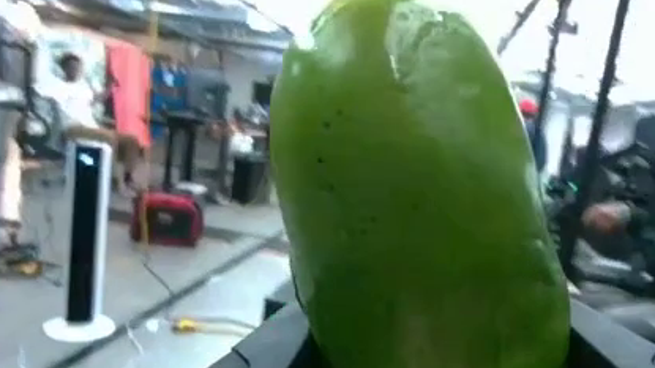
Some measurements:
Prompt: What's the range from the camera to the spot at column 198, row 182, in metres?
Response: 5.38 m

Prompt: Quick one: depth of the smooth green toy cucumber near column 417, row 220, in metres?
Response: 0.07 m

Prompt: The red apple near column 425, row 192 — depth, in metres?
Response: no red apple visible

